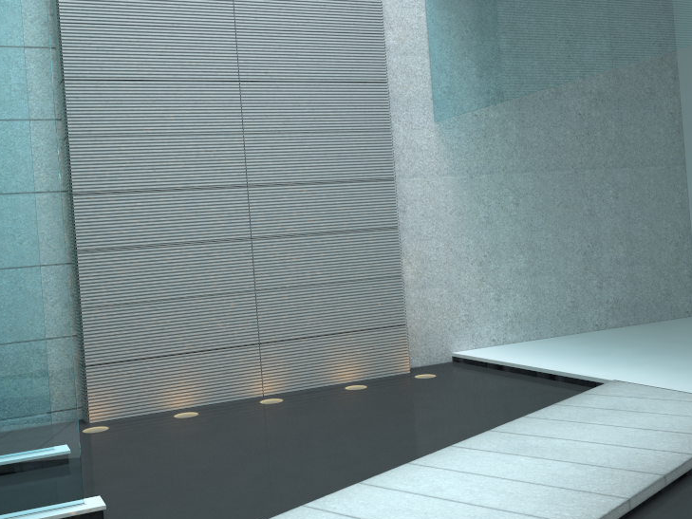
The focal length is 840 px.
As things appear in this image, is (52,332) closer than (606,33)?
Yes

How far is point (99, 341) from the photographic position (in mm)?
4568

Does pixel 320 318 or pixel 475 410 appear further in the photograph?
pixel 320 318

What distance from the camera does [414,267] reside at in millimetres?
5626

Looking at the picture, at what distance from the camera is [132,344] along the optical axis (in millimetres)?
4642

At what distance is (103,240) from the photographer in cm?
458

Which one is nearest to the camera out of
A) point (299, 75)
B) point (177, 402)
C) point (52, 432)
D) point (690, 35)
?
point (52, 432)

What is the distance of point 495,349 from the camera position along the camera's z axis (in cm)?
574

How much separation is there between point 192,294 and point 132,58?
137 cm

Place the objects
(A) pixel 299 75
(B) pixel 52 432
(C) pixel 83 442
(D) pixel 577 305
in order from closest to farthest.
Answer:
(B) pixel 52 432, (C) pixel 83 442, (A) pixel 299 75, (D) pixel 577 305

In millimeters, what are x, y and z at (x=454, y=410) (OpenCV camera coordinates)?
(536, 747, 4206)

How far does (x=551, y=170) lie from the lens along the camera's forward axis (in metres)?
6.12

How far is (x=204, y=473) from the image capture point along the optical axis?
338 cm

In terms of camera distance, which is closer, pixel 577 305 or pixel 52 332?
pixel 52 332

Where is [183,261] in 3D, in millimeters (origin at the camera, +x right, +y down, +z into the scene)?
(-922, 10, 4775)

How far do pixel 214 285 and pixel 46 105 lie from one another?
214 cm

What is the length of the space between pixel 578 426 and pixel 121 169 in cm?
275

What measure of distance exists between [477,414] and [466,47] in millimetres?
2414

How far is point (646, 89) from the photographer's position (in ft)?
21.4

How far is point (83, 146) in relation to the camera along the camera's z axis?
179 inches

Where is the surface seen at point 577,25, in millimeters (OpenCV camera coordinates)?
(1210, -1225, 4364)

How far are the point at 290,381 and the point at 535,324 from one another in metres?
1.98

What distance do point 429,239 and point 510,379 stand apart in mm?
1200
